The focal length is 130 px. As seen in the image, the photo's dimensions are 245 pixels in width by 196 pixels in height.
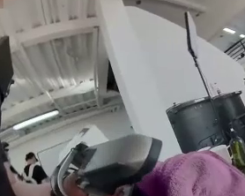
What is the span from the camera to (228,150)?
0.394 m

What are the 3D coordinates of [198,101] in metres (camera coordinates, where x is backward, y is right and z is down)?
(-1.222, 0.754, 0.009)

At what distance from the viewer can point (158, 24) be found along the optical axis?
2752 mm

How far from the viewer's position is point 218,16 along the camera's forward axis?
4.291m

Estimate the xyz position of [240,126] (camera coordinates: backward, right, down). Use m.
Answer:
(-1.218, 1.473, 0.291)

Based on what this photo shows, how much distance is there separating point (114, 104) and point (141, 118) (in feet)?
10.422

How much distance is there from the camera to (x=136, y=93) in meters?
1.065

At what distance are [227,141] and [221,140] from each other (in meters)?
0.089

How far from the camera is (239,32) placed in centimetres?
399.1

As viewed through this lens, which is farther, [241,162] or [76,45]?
[76,45]

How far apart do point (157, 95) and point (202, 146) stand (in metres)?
0.680

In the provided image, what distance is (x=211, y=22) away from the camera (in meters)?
4.657

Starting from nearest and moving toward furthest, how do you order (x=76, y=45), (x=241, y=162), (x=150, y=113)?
(x=241, y=162), (x=150, y=113), (x=76, y=45)

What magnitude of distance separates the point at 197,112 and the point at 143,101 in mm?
621

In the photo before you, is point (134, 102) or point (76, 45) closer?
point (134, 102)

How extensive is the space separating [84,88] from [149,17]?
208.0 cm

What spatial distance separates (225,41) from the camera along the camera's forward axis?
454.5 centimetres

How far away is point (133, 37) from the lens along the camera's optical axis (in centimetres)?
128.8

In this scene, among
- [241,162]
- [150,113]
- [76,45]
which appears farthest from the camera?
[76,45]

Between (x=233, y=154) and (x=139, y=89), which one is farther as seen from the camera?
(x=139, y=89)

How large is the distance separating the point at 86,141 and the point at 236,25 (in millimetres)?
6484

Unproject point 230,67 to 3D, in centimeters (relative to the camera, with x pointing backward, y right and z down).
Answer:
(-255.3, 242.5, -91.0)

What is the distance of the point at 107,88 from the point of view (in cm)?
355.8
